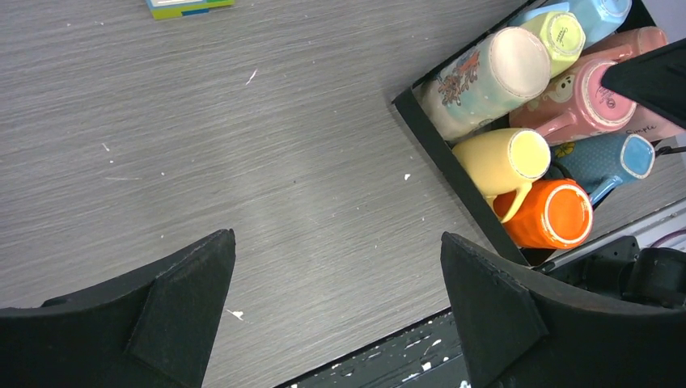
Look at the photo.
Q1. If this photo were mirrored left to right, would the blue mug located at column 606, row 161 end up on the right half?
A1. no

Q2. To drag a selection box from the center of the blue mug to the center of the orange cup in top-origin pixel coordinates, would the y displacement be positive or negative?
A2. positive

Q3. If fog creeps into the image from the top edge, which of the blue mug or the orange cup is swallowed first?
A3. the blue mug

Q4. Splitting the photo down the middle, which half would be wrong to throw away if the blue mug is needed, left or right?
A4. right

